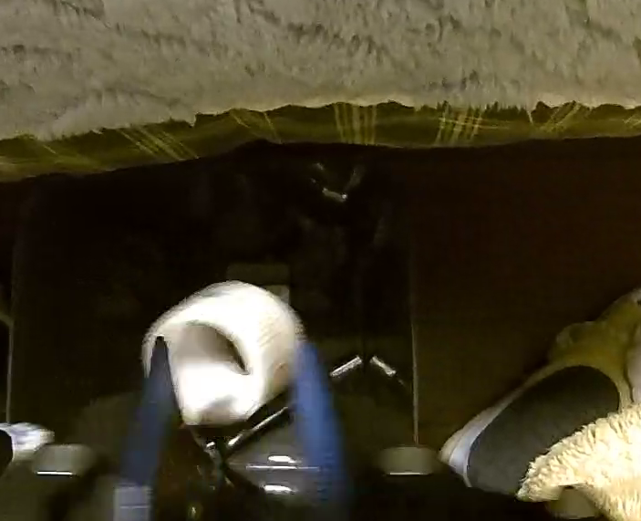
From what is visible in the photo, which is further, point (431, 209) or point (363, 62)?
point (431, 209)

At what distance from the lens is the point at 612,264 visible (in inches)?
16.79

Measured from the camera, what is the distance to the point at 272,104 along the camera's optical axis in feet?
0.436

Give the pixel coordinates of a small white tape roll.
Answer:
(224,353)

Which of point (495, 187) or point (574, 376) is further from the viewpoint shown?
point (495, 187)

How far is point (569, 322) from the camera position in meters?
0.422

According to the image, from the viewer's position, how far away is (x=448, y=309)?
43.0 cm

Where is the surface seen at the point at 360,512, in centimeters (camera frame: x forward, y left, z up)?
(7.7, -0.7, -3.7)

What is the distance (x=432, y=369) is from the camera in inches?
16.73

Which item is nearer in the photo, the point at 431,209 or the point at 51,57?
the point at 51,57

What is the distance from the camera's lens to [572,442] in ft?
0.875

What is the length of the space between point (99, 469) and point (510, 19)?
0.109m

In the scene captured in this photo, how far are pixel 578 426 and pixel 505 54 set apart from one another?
0.323 metres

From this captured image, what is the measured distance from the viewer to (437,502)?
0.245ft

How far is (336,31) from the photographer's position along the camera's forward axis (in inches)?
4.06

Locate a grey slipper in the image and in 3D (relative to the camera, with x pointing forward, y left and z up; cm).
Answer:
[567, 402], at (36.3, -17.8, -10.1)

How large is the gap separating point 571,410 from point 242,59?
34.8 cm

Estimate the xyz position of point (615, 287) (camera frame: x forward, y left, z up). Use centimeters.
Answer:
(42.4, -24.8, -2.6)

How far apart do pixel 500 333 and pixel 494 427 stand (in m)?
0.075
